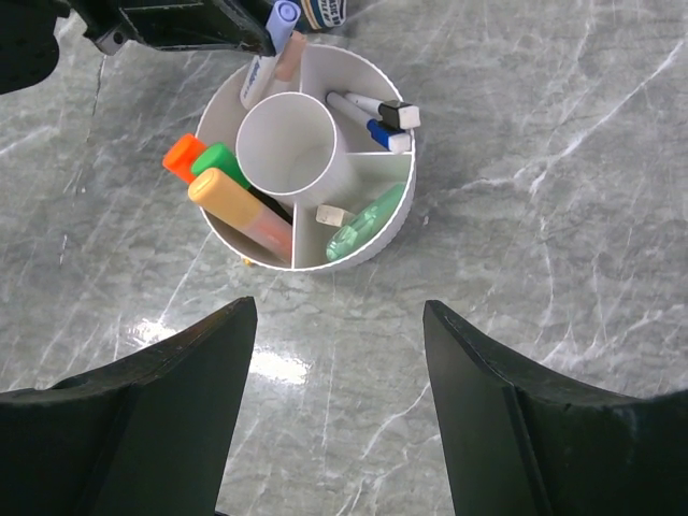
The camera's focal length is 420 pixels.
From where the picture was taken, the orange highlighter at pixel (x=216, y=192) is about 241mm away.
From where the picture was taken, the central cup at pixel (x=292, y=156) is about 331mm away.
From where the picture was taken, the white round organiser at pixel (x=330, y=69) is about 287mm away.
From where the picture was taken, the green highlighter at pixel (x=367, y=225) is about 270mm away.
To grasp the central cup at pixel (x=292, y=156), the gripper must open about 64mm.
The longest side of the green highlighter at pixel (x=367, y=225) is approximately 64mm.
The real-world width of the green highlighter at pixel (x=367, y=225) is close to 17mm.
